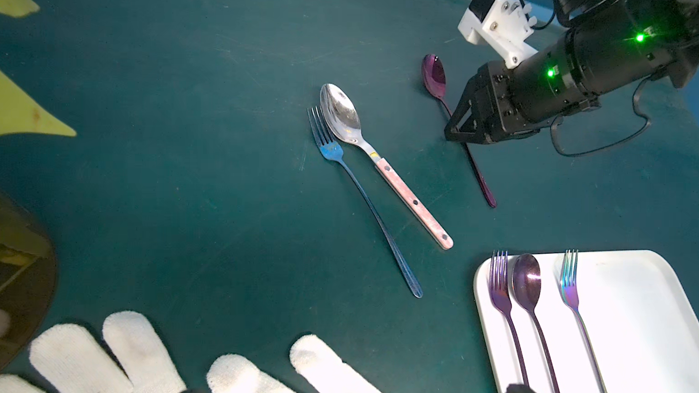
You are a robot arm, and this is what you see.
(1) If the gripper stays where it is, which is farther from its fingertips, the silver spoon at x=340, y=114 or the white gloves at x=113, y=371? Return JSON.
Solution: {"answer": "silver spoon"}
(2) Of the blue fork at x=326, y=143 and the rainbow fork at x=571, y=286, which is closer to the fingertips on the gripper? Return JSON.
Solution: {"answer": "blue fork"}
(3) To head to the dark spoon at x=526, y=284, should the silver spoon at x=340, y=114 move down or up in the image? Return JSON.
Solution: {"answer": "down"}
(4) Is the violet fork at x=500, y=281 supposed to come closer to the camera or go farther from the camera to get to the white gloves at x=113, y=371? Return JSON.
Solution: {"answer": "closer"}
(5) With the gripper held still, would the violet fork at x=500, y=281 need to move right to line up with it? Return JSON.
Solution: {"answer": false}
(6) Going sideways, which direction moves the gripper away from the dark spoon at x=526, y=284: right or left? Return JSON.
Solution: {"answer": "left"}
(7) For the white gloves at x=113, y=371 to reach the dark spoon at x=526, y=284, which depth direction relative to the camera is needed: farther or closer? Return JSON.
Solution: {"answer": "farther"}
